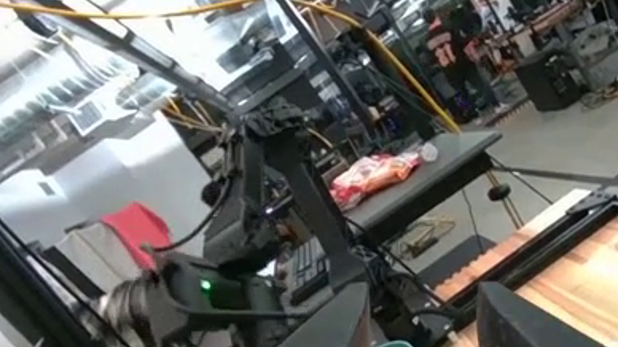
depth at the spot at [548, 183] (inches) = 134
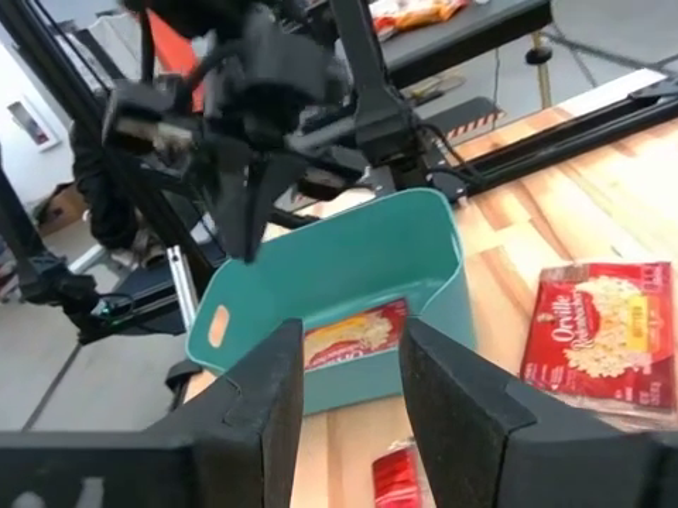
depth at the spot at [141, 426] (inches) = 72
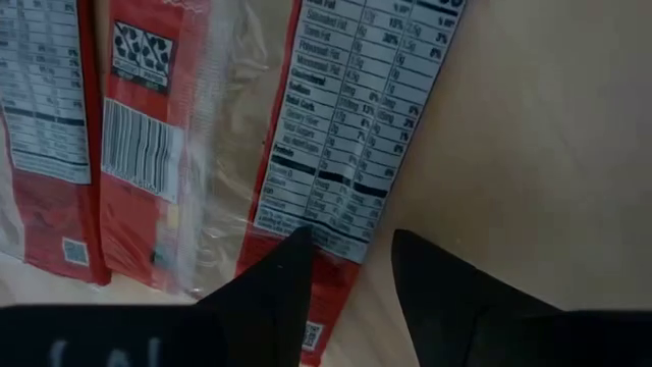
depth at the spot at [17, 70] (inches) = 5
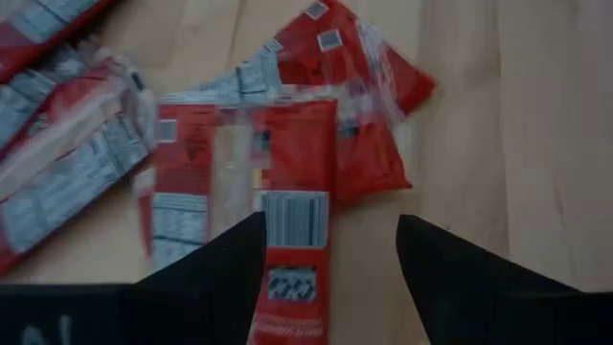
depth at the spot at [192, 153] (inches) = 7
